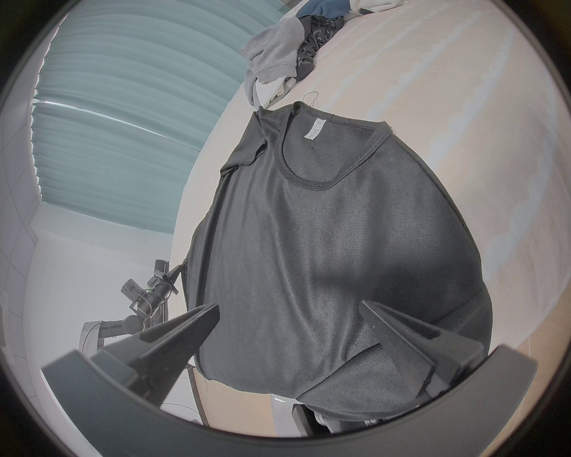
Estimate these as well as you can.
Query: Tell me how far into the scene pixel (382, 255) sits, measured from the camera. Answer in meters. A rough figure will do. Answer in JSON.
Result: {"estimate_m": 0.09}
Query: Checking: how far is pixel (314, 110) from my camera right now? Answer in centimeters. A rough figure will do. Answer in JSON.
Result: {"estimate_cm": 18}
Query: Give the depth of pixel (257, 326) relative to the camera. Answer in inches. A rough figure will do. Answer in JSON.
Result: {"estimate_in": 7}
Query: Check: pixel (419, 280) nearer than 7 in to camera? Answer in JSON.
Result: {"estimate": true}
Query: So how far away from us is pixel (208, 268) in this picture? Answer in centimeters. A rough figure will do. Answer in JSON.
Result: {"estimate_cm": 33}
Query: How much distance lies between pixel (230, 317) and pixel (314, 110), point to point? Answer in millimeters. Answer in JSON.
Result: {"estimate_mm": 331}
